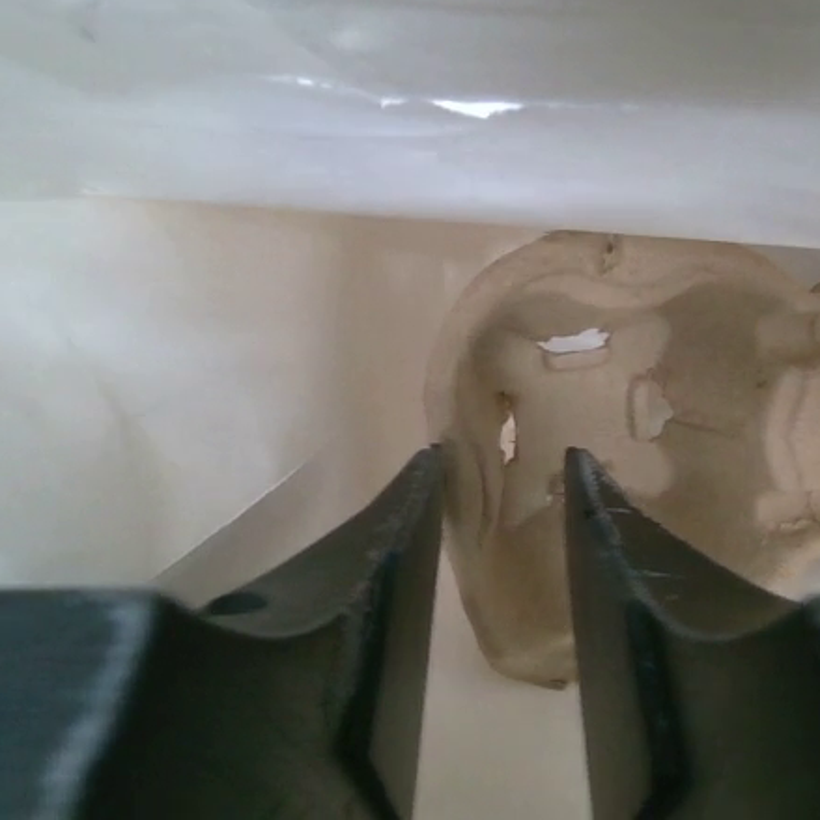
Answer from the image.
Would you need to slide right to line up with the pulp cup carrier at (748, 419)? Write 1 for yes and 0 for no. 1
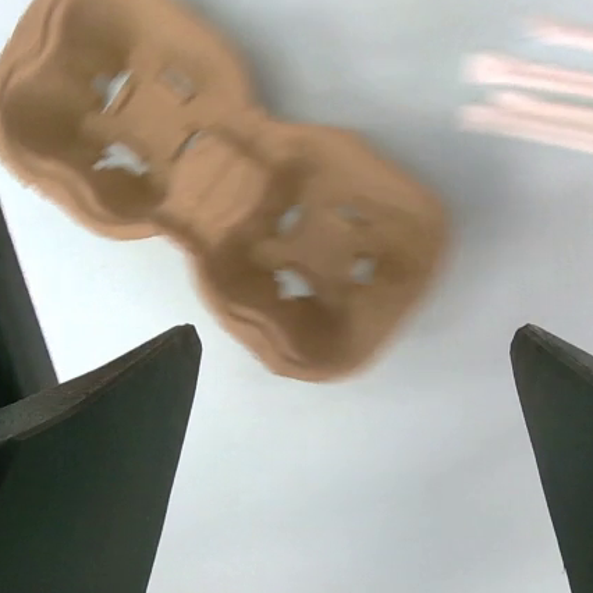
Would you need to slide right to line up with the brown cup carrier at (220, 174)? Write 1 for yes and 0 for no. 0
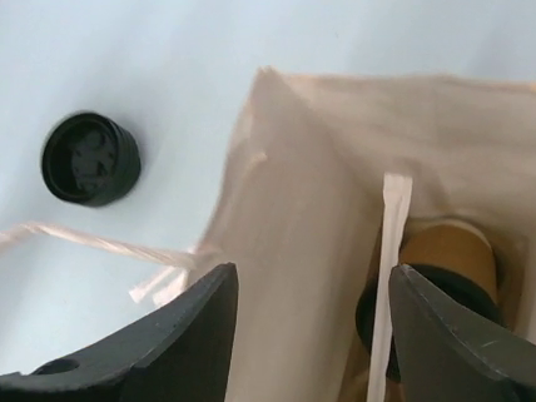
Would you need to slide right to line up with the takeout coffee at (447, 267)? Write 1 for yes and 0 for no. 1
